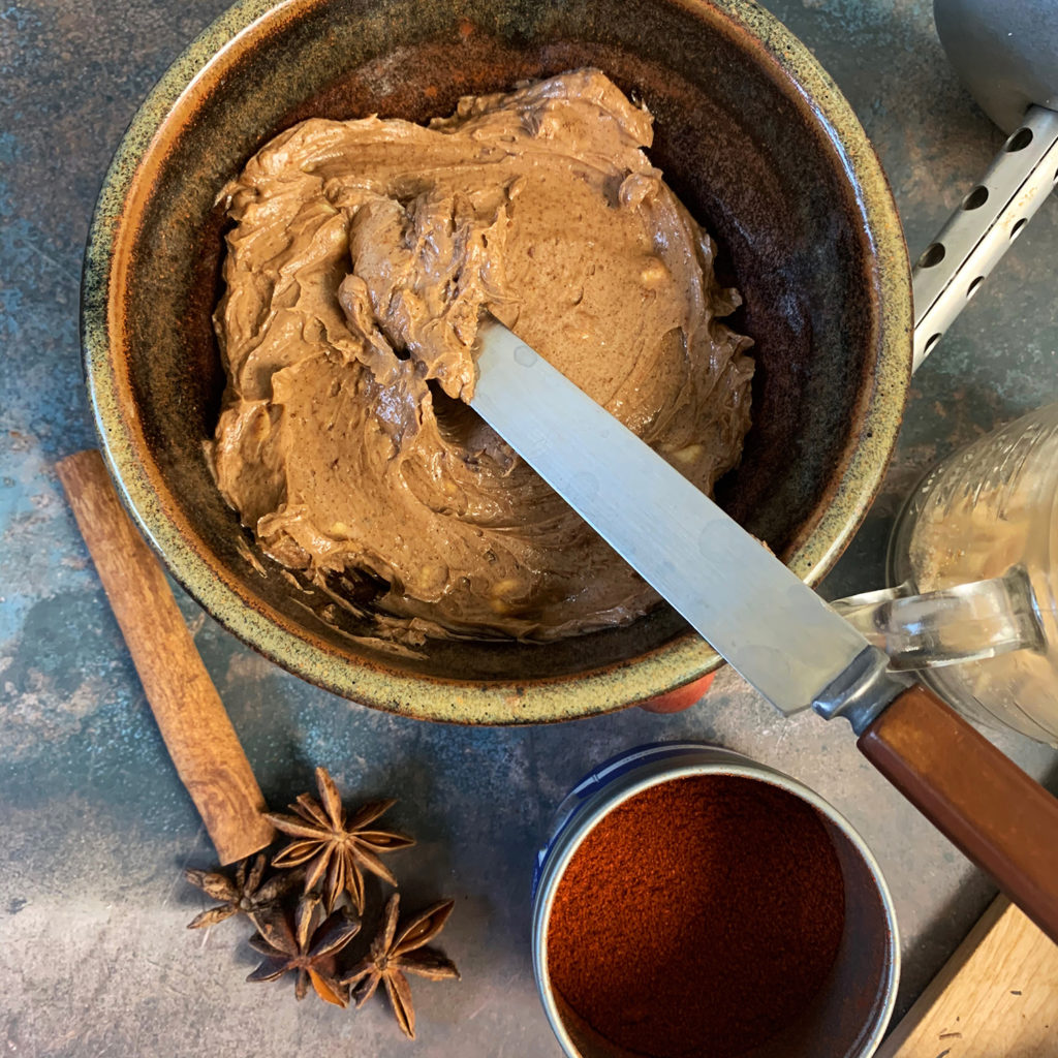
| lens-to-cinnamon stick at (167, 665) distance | 11 in |
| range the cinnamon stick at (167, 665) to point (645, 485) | 5 in |
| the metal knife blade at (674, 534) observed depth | 8 in |
